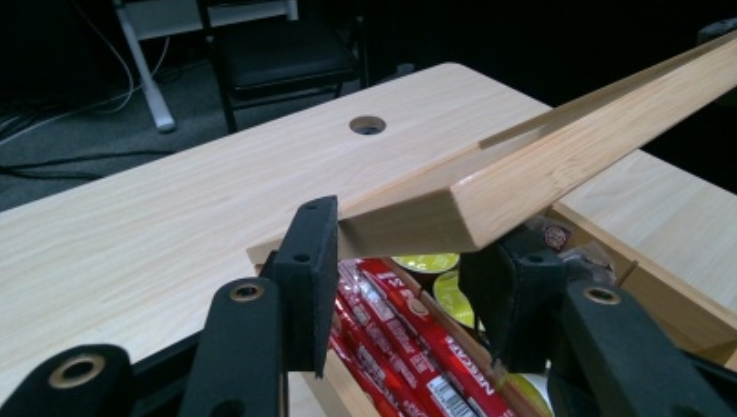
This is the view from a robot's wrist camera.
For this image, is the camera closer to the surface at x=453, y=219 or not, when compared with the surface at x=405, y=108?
Yes
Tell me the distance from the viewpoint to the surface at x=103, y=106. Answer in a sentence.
The depth is 1837 mm.
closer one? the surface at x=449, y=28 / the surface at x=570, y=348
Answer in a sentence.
The surface at x=570, y=348 is closest.
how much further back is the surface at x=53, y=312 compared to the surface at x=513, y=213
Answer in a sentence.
The surface at x=53, y=312 is farther by 244 mm.
